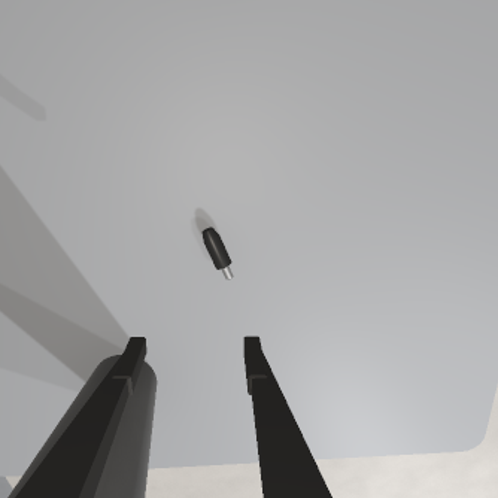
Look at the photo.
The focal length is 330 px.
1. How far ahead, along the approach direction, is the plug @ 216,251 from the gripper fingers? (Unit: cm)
9.9 cm or so.
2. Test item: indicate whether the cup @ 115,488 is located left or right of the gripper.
For the cup @ 115,488, it's left.
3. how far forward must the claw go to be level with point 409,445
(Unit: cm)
Point 409,445: 11.7 cm.
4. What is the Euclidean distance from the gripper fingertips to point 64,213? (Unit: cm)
That's about 14.6 cm.
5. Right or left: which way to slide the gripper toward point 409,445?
I'd say right.
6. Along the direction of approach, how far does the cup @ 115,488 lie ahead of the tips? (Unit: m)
The cup @ 115,488 is 0.013 m ahead.
